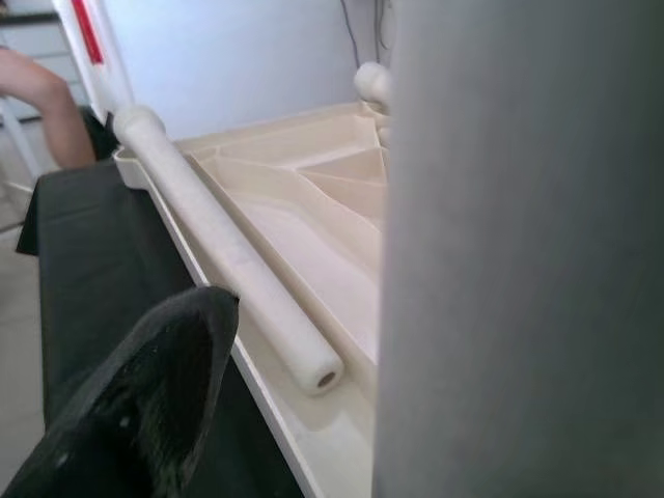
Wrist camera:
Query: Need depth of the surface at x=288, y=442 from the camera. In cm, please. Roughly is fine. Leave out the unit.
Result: 14
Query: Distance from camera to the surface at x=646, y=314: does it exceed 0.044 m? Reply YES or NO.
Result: YES
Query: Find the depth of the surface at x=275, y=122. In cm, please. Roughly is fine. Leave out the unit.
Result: 46
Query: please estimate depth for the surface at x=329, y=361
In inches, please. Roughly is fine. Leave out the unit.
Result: 7
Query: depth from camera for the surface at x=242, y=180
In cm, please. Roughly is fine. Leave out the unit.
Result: 38
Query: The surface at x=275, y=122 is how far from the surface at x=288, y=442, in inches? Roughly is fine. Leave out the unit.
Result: 15
